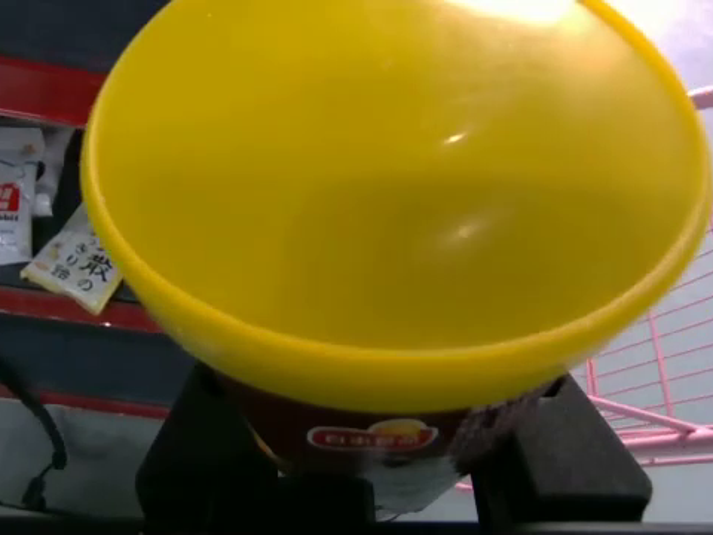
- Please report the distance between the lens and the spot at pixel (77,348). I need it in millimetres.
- Depth: 1011 mm.
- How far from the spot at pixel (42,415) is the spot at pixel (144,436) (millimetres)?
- Best guess: 212 mm.
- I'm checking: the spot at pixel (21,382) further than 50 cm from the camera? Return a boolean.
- true
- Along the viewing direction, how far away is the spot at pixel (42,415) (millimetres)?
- Roughly 977 mm from the viewpoint.
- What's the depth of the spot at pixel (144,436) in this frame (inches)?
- Depth: 40.0 in.
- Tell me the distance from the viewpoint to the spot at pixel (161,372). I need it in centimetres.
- 102.3 cm from the camera.
